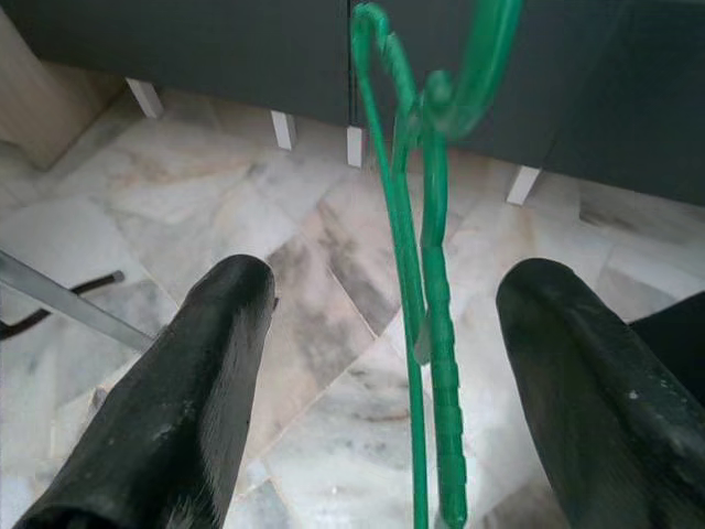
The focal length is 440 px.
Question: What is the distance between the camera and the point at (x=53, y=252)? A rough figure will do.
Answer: In this image, the depth of the point at (x=53, y=252) is roughly 95 centimetres.

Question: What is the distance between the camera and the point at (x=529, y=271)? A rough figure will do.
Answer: In this image, the depth of the point at (x=529, y=271) is roughly 10 centimetres.

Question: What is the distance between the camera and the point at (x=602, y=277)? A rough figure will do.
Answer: In this image, the depth of the point at (x=602, y=277) is roughly 90 centimetres.

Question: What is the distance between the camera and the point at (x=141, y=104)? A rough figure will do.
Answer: In this image, the depth of the point at (x=141, y=104) is roughly 109 centimetres.

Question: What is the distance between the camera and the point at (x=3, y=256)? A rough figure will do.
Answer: In this image, the depth of the point at (x=3, y=256) is roughly 37 centimetres.

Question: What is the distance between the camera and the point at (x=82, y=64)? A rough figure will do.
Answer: In this image, the depth of the point at (x=82, y=64) is roughly 92 centimetres.

